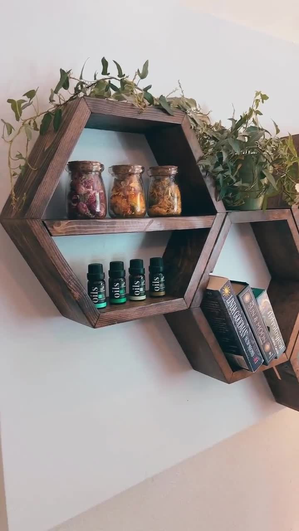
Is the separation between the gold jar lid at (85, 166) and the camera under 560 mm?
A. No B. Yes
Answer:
A.
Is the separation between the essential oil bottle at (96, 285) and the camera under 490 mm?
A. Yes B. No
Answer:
B.
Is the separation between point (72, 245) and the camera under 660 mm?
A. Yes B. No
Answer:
B.
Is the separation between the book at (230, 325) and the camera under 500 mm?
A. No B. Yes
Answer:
A.
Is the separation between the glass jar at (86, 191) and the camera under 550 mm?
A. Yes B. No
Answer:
B.
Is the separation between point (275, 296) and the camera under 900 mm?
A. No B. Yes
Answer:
A.
